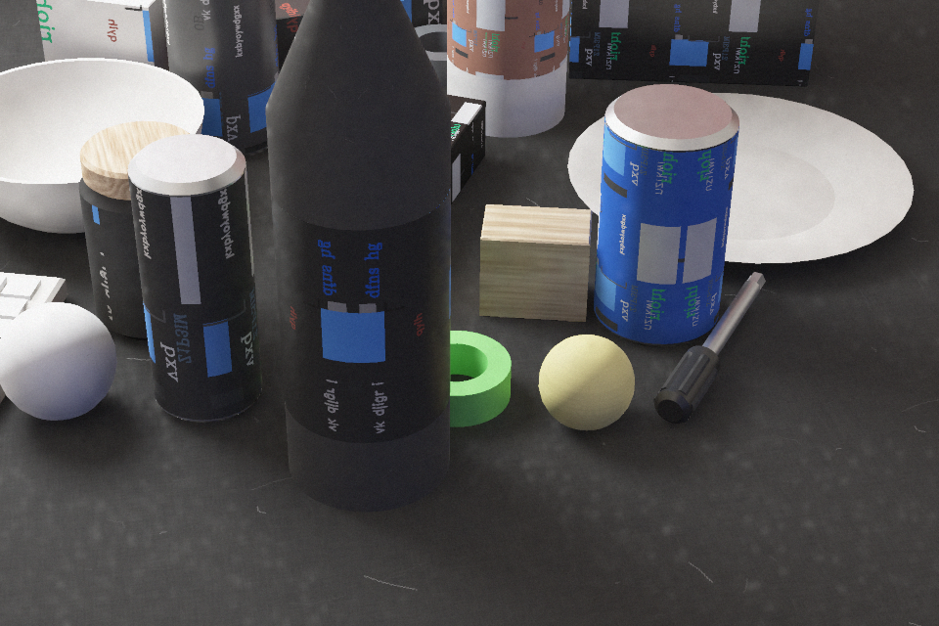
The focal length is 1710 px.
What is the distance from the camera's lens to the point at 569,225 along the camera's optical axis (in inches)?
34.96

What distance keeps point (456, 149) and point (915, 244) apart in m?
0.267

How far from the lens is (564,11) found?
104.3 cm

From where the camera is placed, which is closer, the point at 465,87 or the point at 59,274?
the point at 59,274

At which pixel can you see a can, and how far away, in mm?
(197, 276), 775 mm

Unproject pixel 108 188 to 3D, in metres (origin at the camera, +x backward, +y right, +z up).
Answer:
(-0.831, -0.176, 0.061)

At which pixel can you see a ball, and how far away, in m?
[57,361], 0.793 m

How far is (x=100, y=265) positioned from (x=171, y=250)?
106 mm

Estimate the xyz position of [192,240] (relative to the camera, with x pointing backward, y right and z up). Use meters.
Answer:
(-0.764, -0.124, 0.033)

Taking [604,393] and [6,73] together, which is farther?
[6,73]

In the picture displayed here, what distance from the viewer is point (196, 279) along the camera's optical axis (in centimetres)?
77.6

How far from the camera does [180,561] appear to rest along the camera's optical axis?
74.6cm

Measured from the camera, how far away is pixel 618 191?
84.0cm

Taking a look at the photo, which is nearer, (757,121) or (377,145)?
(377,145)

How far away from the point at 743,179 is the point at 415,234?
372 mm

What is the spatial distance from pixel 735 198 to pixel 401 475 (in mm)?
330

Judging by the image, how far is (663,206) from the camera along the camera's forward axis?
831 millimetres

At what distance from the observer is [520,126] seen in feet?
3.495

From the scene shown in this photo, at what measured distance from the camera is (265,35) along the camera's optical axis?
100.9 centimetres
